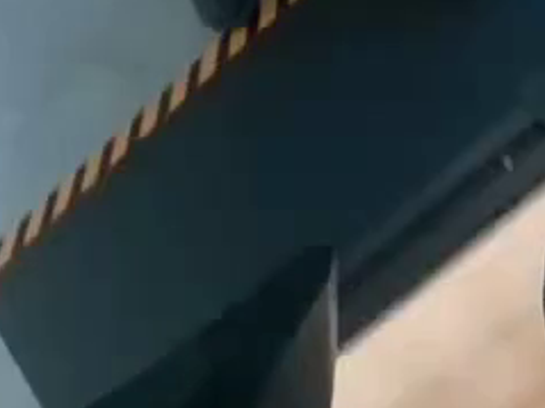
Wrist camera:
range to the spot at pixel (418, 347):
0.195 m
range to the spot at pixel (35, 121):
1.004 m
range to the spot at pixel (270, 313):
0.084 m
